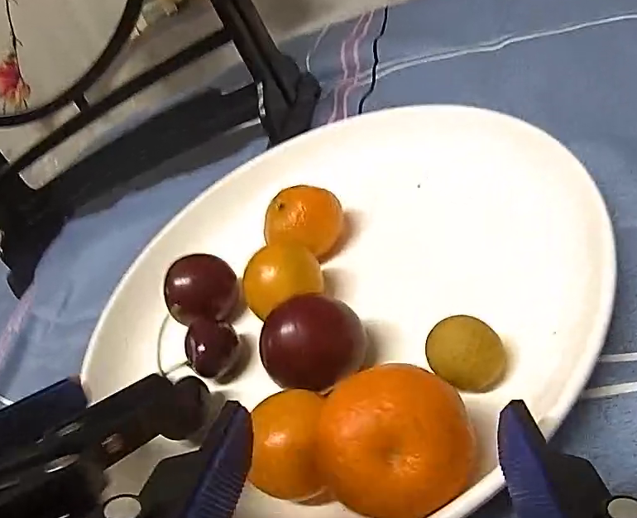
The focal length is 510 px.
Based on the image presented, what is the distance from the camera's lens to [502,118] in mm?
233

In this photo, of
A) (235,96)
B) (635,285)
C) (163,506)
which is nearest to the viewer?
(163,506)

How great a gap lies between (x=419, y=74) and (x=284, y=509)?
33.4cm

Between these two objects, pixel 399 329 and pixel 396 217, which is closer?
pixel 399 329

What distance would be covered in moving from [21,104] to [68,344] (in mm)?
232

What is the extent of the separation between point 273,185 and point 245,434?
0.725ft

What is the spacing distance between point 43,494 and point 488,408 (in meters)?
0.139

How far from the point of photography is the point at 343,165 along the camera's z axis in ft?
0.990

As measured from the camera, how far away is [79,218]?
50.8 cm

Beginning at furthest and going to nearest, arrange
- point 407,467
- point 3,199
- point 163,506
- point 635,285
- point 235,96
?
point 3,199 > point 235,96 > point 635,285 > point 407,467 > point 163,506

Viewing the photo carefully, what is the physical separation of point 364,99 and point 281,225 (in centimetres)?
18.7

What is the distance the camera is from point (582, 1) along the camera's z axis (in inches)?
14.33

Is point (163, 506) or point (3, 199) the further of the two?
point (3, 199)

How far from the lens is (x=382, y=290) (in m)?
0.232

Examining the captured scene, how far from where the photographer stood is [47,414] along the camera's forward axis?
184mm

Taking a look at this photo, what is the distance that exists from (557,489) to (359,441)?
2.50 inches

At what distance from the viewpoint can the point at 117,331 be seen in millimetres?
269

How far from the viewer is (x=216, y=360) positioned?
0.224 meters

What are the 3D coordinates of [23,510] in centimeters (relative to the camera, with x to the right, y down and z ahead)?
(-7.2, 5.7, 9.5)

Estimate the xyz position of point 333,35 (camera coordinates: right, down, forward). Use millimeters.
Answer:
(12, -250, 532)

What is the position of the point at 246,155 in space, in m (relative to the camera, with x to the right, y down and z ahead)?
(-0.062, -0.087, 0.425)

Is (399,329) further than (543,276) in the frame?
Yes

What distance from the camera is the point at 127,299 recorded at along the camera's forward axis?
0.927 feet
